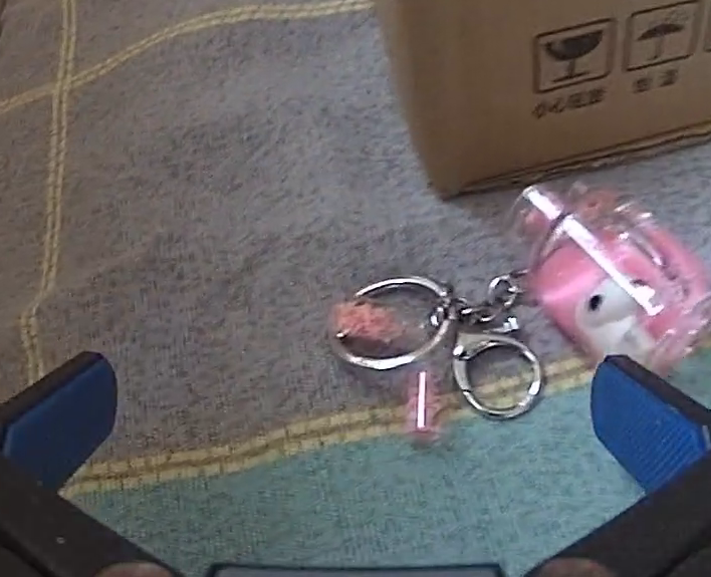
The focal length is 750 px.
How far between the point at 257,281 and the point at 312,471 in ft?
0.179

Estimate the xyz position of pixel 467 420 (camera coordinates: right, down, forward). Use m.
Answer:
(0.026, 0.031, 0.173)

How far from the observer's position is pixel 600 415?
132mm

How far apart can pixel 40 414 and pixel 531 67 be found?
127mm

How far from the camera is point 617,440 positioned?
0.410ft

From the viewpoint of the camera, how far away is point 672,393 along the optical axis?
11.2 cm

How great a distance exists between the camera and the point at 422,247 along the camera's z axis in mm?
194

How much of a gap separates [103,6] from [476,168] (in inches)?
7.16

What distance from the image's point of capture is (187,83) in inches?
9.53

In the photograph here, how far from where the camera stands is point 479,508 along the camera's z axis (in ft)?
0.530

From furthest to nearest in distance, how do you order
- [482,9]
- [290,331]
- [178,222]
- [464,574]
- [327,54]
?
1. [327,54]
2. [178,222]
3. [290,331]
4. [482,9]
5. [464,574]

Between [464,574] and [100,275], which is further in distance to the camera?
[100,275]

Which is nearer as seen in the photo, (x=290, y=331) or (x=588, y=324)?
(x=588, y=324)

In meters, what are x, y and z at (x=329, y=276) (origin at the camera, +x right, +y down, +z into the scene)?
(-0.007, -0.003, 0.195)

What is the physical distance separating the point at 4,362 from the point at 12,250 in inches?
1.66

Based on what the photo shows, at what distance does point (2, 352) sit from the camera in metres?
0.200

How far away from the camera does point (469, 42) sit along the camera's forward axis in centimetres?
15.4

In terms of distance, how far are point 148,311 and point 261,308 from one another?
32 millimetres

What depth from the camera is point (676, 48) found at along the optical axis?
0.545ft

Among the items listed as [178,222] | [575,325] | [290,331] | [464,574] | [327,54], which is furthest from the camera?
[327,54]

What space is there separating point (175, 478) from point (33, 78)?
175mm

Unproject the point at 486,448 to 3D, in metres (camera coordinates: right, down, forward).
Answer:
(0.030, 0.037, 0.169)

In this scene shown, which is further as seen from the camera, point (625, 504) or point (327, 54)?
point (327, 54)
